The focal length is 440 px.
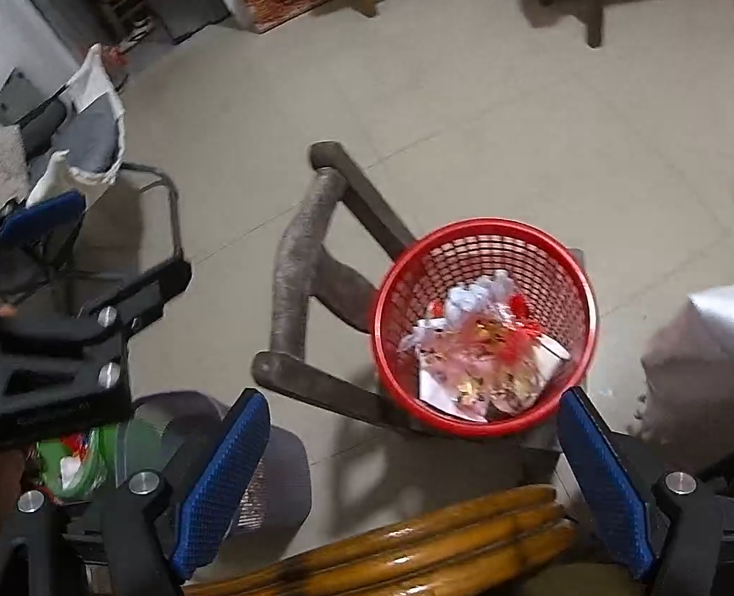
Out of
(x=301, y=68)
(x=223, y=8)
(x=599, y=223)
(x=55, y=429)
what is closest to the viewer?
(x=55, y=429)

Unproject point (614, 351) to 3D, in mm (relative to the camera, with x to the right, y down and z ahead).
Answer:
(447, 103, 703)

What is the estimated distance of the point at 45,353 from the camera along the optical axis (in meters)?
0.119

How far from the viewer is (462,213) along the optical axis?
91.4 centimetres

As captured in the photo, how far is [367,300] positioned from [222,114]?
118.7 cm

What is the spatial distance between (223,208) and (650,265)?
1.059 meters

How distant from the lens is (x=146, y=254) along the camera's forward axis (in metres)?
1.184

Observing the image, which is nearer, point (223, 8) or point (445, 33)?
point (445, 33)

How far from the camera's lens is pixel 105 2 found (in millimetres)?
1907

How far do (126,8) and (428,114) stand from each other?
7.727 feet

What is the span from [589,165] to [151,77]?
1.925 m

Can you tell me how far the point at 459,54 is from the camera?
1.130 meters

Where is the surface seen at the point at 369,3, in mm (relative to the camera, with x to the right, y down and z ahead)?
(-20, -1031, 1295)

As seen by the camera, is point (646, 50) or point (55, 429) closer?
point (55, 429)

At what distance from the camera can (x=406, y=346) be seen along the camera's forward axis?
1.395 ft

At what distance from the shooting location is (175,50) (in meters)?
1.772

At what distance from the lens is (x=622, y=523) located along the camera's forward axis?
0.070 m

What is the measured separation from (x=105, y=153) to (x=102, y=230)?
0.581 m

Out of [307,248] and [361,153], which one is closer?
[307,248]

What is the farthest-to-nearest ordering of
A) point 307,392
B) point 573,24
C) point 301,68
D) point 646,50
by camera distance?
point 301,68, point 573,24, point 646,50, point 307,392

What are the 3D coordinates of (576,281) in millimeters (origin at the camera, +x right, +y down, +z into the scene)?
(192, -14, 371)

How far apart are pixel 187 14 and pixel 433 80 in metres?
1.423

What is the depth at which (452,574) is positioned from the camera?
0.150 m
